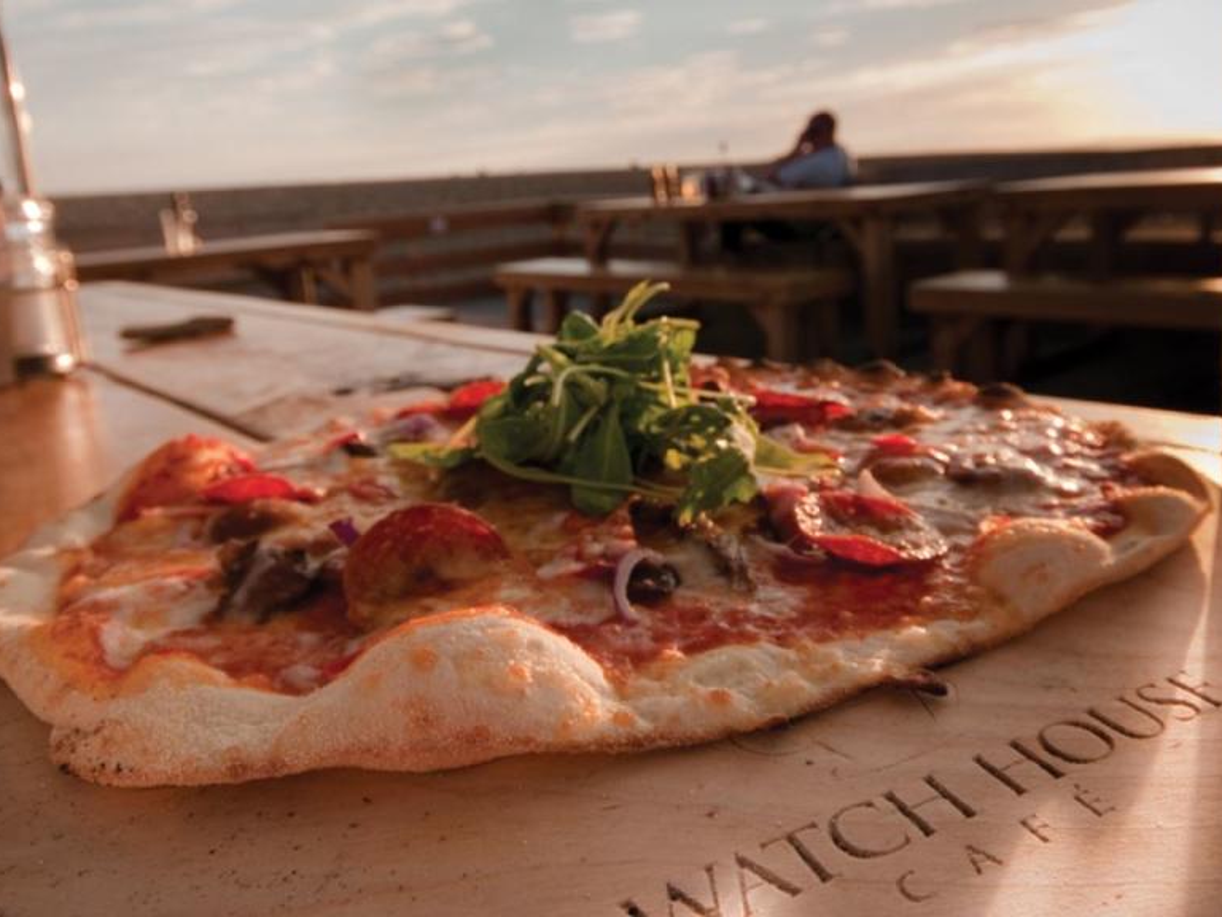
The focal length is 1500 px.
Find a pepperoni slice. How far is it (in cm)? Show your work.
Location: (860, 527)
Endpoints: (774, 507), (945, 546)
Span in the image = sqrt((945 - 774)^2 + (546 - 507)^2) = 175 px
Real span ≈ 4.3 cm
Distance = focal length * real span / span in the image = 1500 * 4.3 / 175 = 36.9 cm
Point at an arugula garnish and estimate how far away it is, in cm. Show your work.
Location: (619, 421)
Endpoints: (390, 448), (829, 462)
Span in the image = sqrt((829 - 390)^2 + (462 - 448)^2) = 439 px
Real span ≈ 12.0 cm
Distance = focal length * real span / span in the image = 1500 * 12.0 / 439 = 41.0 cm
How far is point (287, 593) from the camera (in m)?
0.338
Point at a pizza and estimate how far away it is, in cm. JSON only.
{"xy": [554, 562], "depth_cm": 35.3}
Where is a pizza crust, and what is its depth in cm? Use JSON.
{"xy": [497, 663], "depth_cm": 27.5}
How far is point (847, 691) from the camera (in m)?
0.280
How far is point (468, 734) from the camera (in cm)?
26.4
